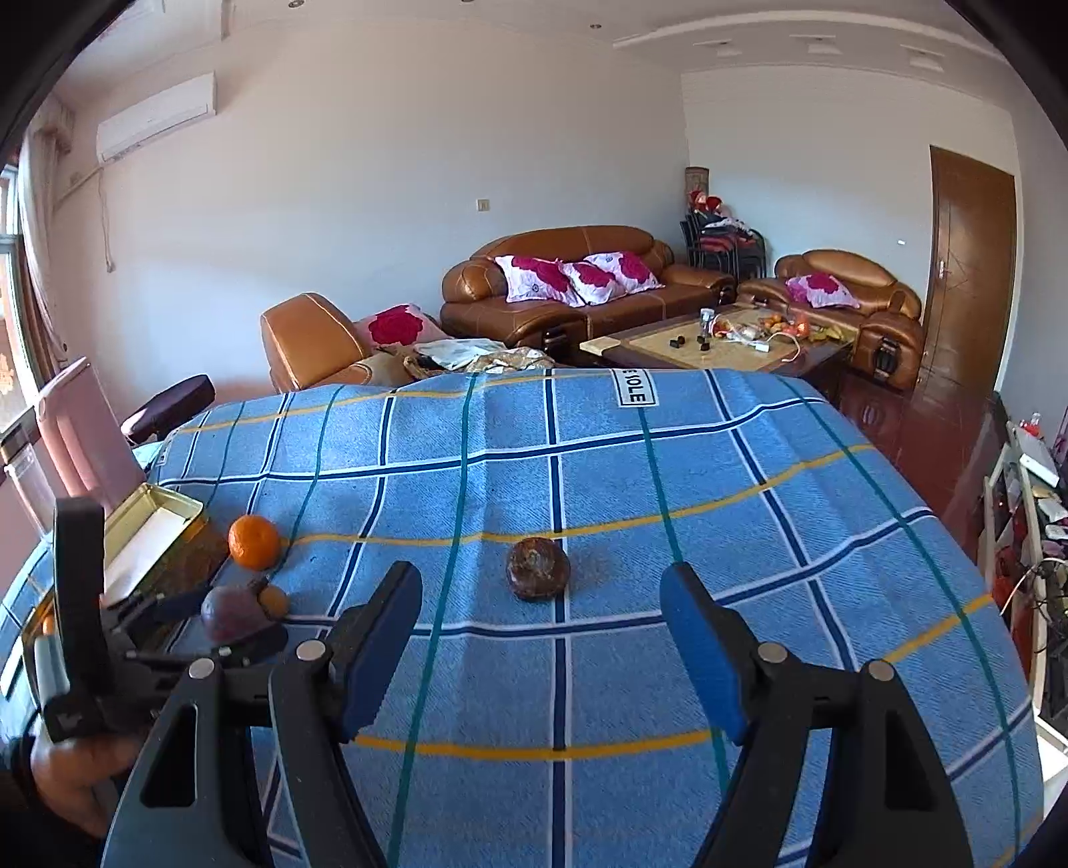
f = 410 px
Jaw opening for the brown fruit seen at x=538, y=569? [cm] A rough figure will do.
approximately 4 centimeters
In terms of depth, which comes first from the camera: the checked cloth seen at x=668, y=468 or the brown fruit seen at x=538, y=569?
the brown fruit
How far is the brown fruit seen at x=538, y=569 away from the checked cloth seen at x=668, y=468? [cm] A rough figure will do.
approximately 14 centimeters
